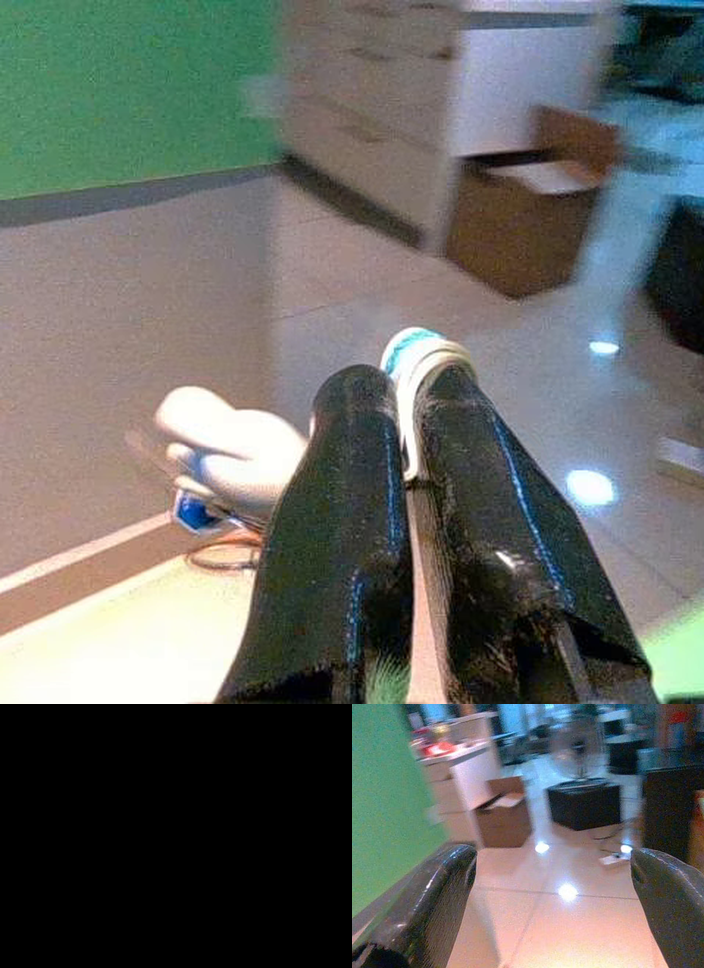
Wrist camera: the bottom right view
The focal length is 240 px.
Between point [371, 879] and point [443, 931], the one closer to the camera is point [443, 931].
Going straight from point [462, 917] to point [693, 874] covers 80 mm.
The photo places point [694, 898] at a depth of 64 mm.
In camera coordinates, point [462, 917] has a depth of 92 mm.
